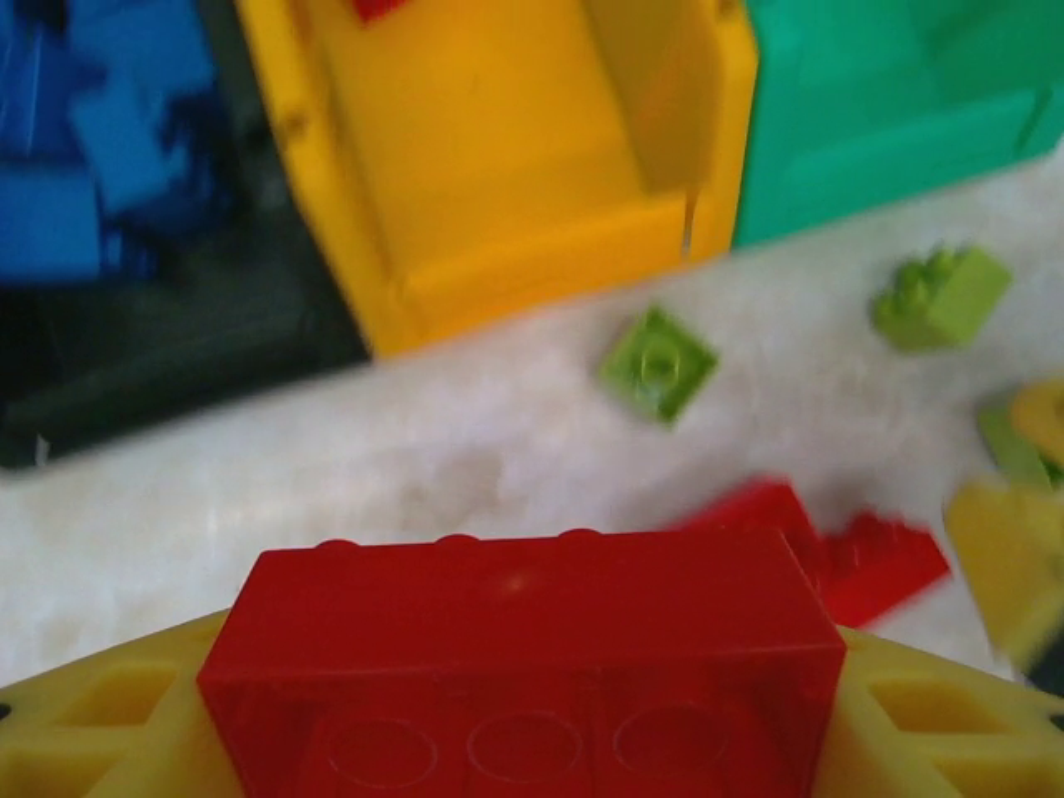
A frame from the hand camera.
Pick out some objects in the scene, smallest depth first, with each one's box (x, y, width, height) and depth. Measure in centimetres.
1. yellow toy brick: [946, 482, 118, 190], 14.0 cm
2. blue toy brick: [0, 27, 105, 134], 18.2 cm
3. yellow toy brick: [1011, 379, 53, 87], 18.5 cm
4. blue toy brick: [70, 78, 123, 140], 19.1 cm
5. blue toy brick: [0, 165, 101, 119], 19.6 cm
6. blue toy brick: [68, 0, 148, 98], 19.9 cm
7. blue toy brick: [101, 228, 57, 51], 20.7 cm
8. green toy brick: [873, 248, 139, 104], 21.9 cm
9. green toy brick: [600, 308, 118, 116], 22.5 cm
10. yellow plastic bin: [239, 0, 517, 356], 23.6 cm
11. green plastic bin: [735, 0, 329, 246], 24.8 cm

